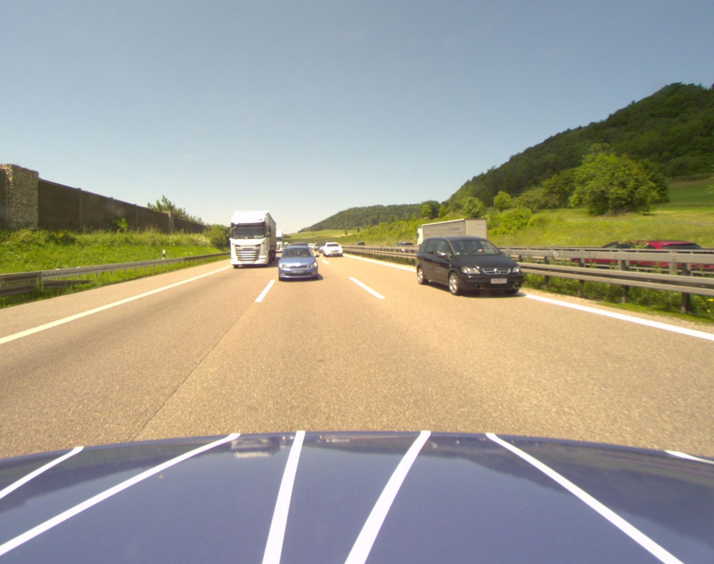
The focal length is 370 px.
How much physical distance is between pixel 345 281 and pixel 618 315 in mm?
9029

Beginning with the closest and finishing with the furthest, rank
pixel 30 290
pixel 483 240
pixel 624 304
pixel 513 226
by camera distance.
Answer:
pixel 624 304 < pixel 30 290 < pixel 483 240 < pixel 513 226

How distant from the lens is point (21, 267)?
46.6 feet

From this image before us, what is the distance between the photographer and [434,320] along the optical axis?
8.03m

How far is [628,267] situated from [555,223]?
47.9 m

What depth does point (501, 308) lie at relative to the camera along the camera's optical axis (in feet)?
30.4

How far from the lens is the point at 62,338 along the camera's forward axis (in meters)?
6.45

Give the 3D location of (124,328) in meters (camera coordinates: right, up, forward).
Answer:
(-4.85, -0.98, 7.14)

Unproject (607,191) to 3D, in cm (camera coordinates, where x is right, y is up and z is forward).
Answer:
(3838, 1465, 6380)

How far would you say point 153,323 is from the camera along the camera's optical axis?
25.0 feet

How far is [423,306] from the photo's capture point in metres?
9.68

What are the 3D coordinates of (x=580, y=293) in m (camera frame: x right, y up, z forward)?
(5.65, -0.22, 10.71)

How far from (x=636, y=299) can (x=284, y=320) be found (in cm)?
780

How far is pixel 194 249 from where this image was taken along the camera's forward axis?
41.8 metres

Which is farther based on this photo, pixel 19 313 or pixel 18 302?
pixel 18 302

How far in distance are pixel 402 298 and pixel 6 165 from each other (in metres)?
20.9

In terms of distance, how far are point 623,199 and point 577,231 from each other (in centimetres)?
2657

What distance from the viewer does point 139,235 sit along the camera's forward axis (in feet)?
95.4

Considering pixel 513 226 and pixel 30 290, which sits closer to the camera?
pixel 30 290

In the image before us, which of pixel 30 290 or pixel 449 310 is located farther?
pixel 30 290

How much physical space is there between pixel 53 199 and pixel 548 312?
85.5 feet

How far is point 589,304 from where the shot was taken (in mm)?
10428

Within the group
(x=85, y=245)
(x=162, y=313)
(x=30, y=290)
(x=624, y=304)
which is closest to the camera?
(x=162, y=313)
